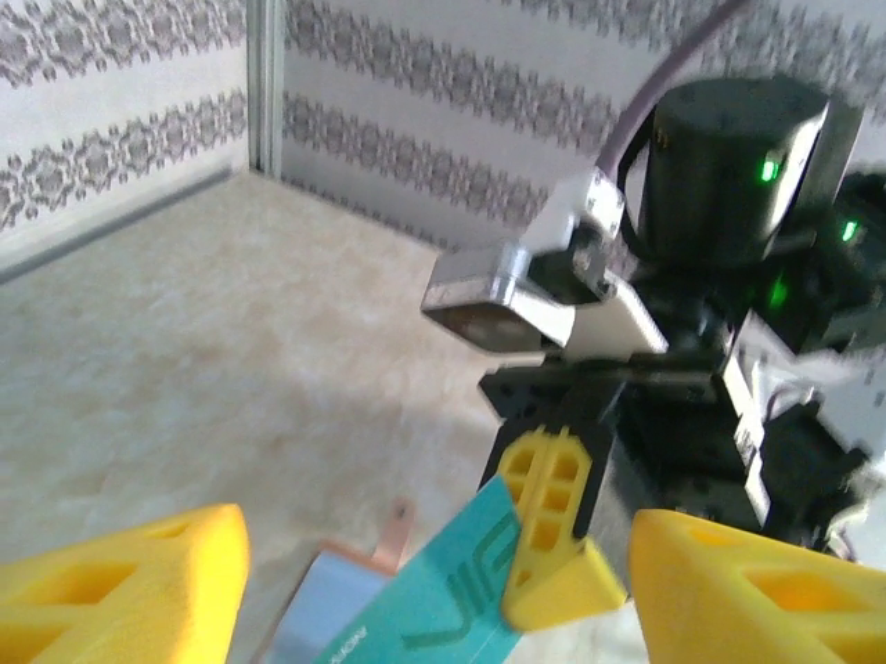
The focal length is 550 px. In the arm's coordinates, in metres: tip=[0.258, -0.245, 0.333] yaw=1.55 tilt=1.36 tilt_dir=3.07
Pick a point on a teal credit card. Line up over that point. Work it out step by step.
Teal credit card: pixel (435, 614)
Where the gripper would land: below the picture
Gap right in the picture ≈ 0.016 m
Gap up in the picture ≈ 0.020 m
Picture right, in the arm's axes = (cos(yaw), sin(yaw)) = (cos(1.55), sin(1.55)) = (0.021, 1.000)
Picture up, in the arm's axes = (-sin(yaw), cos(yaw)) = (-1.000, 0.021)
Move = gap right × picture right + gap up × picture up = 0.016 × (0.021, 1.000) + 0.020 × (-1.000, 0.021) = (-0.020, 0.016) m
Target = tip + move = (0.258, -0.245) + (-0.020, 0.016) = (0.238, -0.229) m
Distance to move = √((-0.020)² + 0.016²) = 0.026 m
Lined up before the move (within 0.02 m)? 0.026 ≥ 0.02, so no
